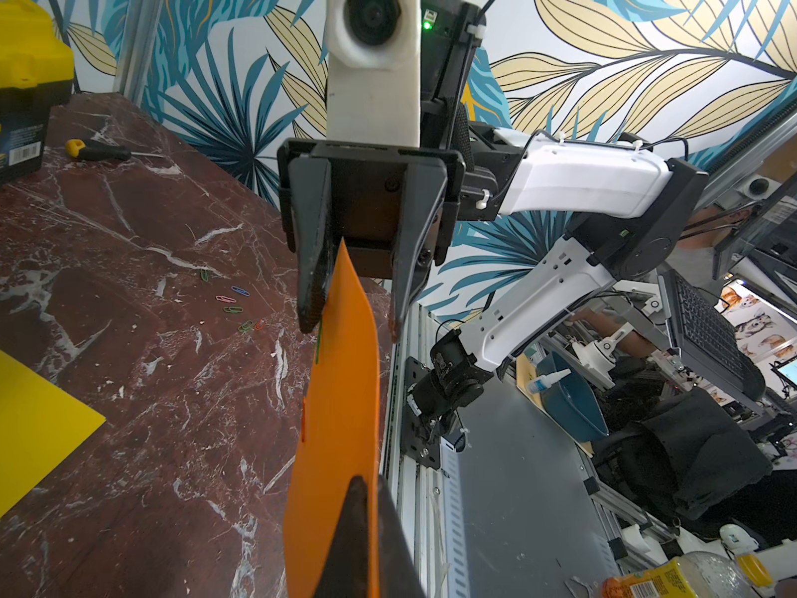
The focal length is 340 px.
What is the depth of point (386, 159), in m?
0.167
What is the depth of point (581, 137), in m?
0.626
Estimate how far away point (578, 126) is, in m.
0.618
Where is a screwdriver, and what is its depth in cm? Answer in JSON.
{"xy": [89, 150], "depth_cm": 48.9}
